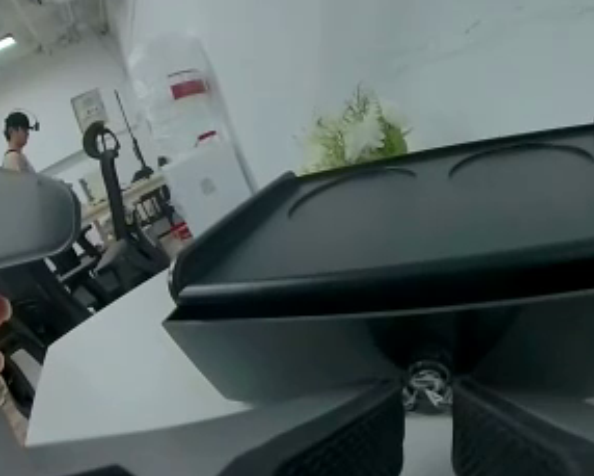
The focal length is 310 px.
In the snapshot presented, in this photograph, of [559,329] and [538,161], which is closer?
[559,329]

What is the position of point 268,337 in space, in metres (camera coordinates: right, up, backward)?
(-0.012, -0.039, -0.128)

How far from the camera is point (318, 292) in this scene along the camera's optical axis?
113mm

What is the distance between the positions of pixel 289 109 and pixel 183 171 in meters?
0.600

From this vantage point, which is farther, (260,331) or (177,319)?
(177,319)

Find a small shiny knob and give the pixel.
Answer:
[422,389]

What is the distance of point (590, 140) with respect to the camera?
108mm

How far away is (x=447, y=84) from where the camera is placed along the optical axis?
1.203 ft

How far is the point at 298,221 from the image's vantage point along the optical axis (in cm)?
16.1

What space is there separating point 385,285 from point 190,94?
129.2 centimetres

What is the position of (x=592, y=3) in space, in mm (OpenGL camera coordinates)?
(259, 238, -162)

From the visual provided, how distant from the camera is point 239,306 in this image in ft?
0.435

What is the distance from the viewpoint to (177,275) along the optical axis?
15.3 cm

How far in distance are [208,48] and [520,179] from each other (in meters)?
1.268

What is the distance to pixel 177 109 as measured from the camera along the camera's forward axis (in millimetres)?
1188

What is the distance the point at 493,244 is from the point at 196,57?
1.360 metres

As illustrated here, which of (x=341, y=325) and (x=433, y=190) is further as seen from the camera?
(x=433, y=190)

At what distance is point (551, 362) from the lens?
79 mm
